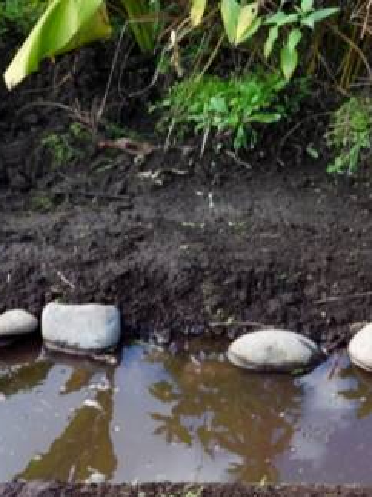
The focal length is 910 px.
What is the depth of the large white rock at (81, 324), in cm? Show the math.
Edges: (40, 326), (121, 329)
True size ≈ 28.9 cm
Size in pixels = √((121 − 40)² + (329 − 326)²) = 81 px
Depth = focal length × true size / size in pixels = 910 × 28.9 / 81 = 324.7 cm
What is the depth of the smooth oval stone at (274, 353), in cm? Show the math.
Edges: (226, 349), (322, 353)
True size ≈ 33.3 cm
Size in pixels = √((322 − 226)² + (353 − 349)²) = 96 px
Depth = focal length × true size / size in pixels = 910 × 33.3 / 96 = 315.7 cm
